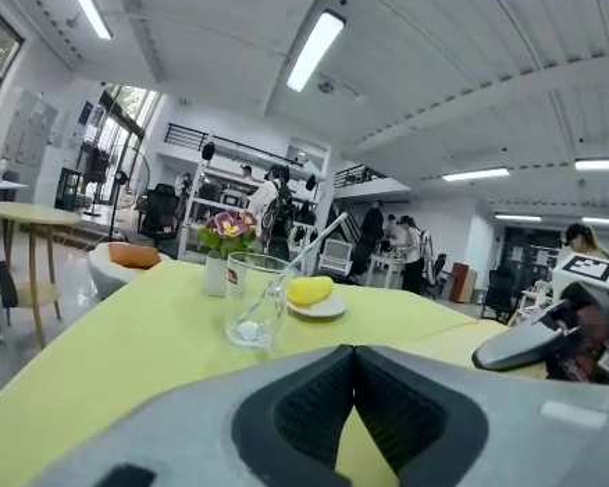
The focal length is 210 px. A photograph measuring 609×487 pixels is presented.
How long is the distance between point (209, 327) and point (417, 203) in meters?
5.999

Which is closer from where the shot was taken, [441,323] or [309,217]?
[441,323]

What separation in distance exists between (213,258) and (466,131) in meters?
3.490

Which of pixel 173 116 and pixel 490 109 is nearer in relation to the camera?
pixel 490 109

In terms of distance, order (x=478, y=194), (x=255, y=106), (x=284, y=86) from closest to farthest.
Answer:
(x=284, y=86), (x=255, y=106), (x=478, y=194)

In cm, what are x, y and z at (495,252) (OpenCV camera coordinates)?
(533.7, 27.2, 437.8)

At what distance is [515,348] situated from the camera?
0.109 m

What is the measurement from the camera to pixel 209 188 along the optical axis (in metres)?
3.000

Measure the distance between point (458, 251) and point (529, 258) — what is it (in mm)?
2325

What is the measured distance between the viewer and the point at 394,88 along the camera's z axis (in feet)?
6.762

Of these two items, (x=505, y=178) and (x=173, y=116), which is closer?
(x=505, y=178)

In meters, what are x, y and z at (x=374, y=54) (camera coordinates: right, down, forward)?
(0.626, -1.997, 1.669)

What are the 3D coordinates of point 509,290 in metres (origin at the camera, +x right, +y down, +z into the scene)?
(3.630, 0.882, 2.603)

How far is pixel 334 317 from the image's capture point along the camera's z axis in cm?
36.4

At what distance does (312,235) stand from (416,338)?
9.974 feet

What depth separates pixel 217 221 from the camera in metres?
0.354

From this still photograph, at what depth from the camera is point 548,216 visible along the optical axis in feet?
9.609

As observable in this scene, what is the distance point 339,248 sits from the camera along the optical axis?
10.701 feet

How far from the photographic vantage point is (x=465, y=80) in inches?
57.05

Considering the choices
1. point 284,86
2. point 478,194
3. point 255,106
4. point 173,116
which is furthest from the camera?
point 173,116

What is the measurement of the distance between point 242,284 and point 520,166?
440.0cm

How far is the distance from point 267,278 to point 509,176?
4.766 m

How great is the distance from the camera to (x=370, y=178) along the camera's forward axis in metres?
5.323
